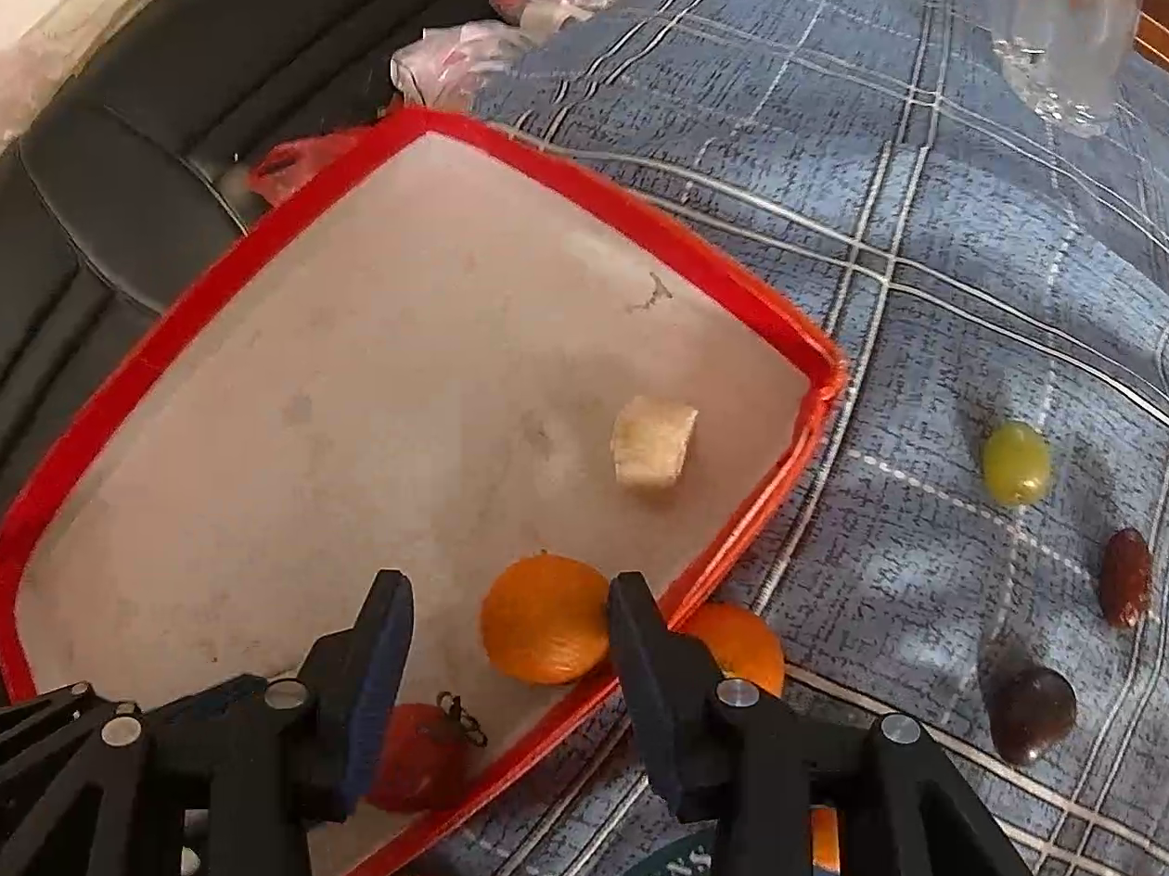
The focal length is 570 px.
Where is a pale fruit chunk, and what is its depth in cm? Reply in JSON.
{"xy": [652, 440], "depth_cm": 14.4}
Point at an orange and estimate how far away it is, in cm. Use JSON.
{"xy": [545, 618], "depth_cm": 10.4}
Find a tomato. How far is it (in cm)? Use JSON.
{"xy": [417, 756], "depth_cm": 12.4}
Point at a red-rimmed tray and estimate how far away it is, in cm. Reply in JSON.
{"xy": [824, 367], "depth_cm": 14.0}
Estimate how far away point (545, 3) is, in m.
0.686
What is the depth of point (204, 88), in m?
0.633
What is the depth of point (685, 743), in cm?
6.9
